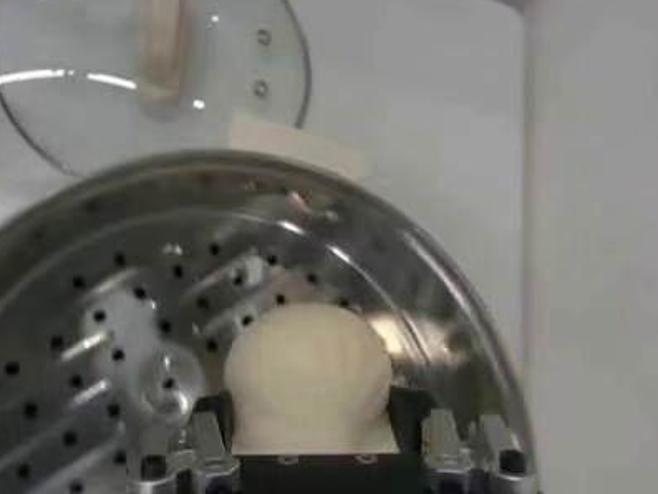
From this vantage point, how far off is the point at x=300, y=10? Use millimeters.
approximately 576 mm
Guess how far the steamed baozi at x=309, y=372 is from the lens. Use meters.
approximately 0.230 m
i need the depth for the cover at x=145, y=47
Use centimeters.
approximately 45.1 cm
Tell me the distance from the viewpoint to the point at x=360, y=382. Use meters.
approximately 0.233 m
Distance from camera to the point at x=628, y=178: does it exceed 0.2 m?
yes
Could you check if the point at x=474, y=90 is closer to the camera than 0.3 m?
no
